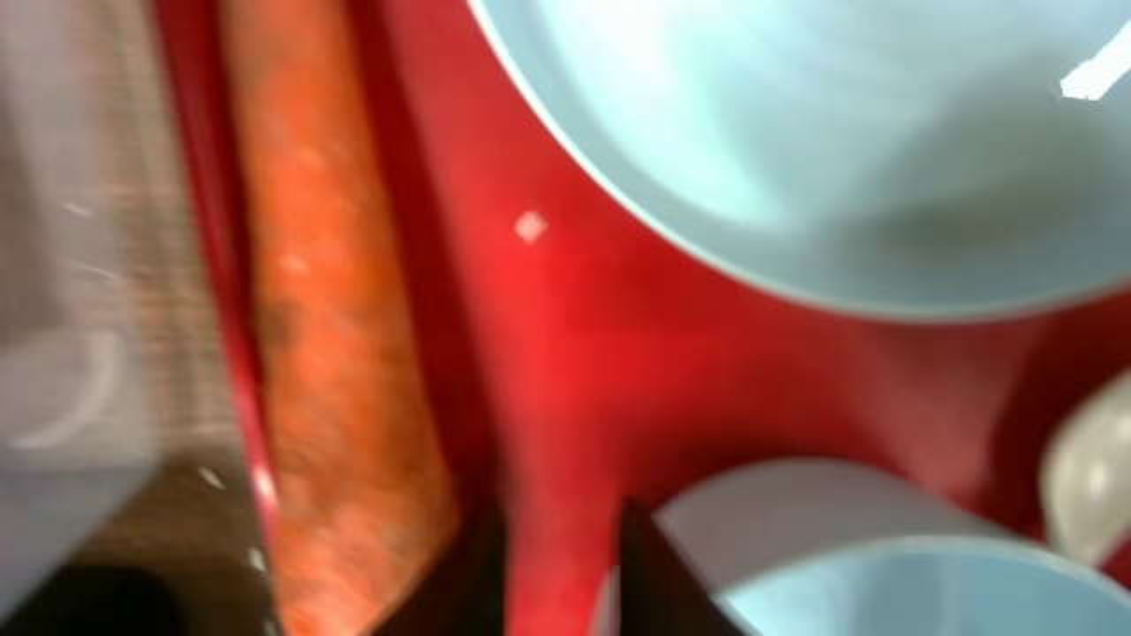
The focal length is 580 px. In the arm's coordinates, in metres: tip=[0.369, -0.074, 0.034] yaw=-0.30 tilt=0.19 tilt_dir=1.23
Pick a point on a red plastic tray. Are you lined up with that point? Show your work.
Red plastic tray: at (638, 377)
Spot straight below the gripper: (561, 417)
Offset right in the picture ≈ 0.018 m
Offset up in the picture ≈ 0.011 m
Picture right, in the arm's axes = (cos(yaw), sin(yaw)) = (cos(-0.30), sin(-0.30)) = (0.955, -0.296)
Picture up, in the arm's axes = (-sin(yaw), cos(yaw)) = (0.296, 0.955)
Move = offset right · picture right + offset up · picture up = 0.018 · (0.955, -0.296) + 0.011 · (0.296, 0.955) = (0.020, 0.005) m
New position = tip + move = (0.369, -0.074) + (0.020, 0.005) = (0.389, -0.069) m
Length of the move = √(0.020² + 0.005²) = 0.021 m
Lined up (within 0.02 m)? 0.021 ≥ 0.02, so no
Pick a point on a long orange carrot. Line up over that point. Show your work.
Long orange carrot: at (366, 504)
Spot straight below the gripper: (561, 417)
Offset right in the picture ≈ -0.035 m
Offset up in the picture ≈ -0.001 m
Picture right, in the arm's axes = (cos(yaw), sin(yaw)) = (cos(-0.30), sin(-0.30)) = (0.955, -0.296)
Picture up, in the arm's axes = (-sin(yaw), cos(yaw)) = (0.296, 0.955)
Move = offset right · picture right + offset up · picture up = -0.035 · (0.955, -0.296) + (-0.001) · (0.296, 0.955) = (-0.034, 0.009) m
New position = tip + move = (0.369, -0.074) + (-0.034, 0.009) = (0.335, -0.065) m
Length of the move = √((-0.034)² + 0.009²) = 0.035 m
Lined up before moving (within 0.02 m)? 0.035 ≥ 0.02, so no
